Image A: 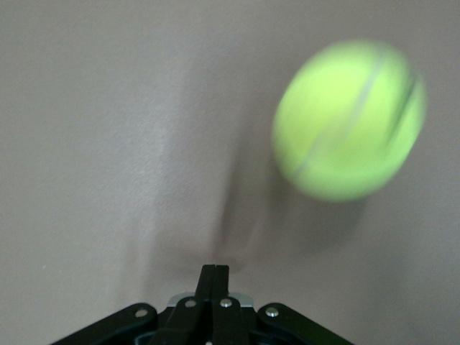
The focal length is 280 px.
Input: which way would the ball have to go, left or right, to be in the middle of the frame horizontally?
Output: Left.
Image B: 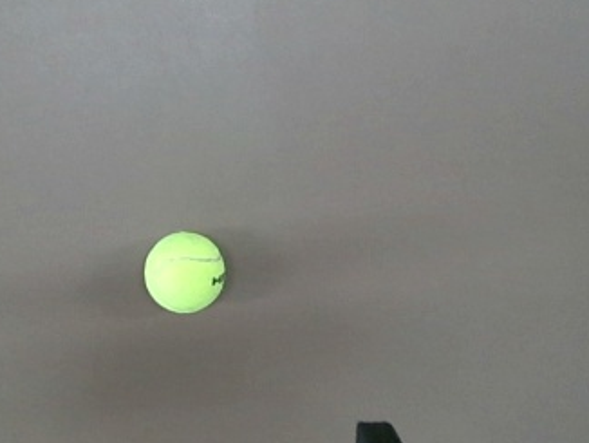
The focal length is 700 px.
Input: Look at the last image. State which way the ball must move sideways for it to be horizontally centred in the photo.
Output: Right.
